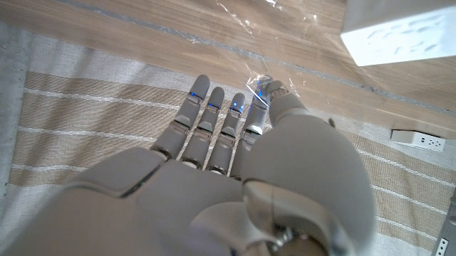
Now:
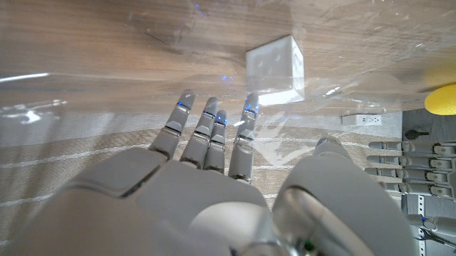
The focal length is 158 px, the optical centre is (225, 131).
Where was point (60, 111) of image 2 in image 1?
[92, 47]
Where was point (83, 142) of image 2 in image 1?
[108, 86]
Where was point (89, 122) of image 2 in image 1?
[118, 67]
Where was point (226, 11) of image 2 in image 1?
out of view
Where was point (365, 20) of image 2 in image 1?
out of view
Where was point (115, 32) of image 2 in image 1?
out of view
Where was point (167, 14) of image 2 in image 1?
out of view
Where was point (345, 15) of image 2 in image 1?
out of view
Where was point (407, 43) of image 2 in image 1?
out of view
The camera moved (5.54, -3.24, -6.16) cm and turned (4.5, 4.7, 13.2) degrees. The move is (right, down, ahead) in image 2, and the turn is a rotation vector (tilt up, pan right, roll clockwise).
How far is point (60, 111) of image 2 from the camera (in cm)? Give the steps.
In image 1: (92, 47)
Lens distortion: small, but non-square pixels can throw off triangulation
Depth by eye ≈ 48.7 cm
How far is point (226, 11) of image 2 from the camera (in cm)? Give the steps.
In image 1: out of view, so can't triangulate
Depth by eye ≈ 12.9 cm
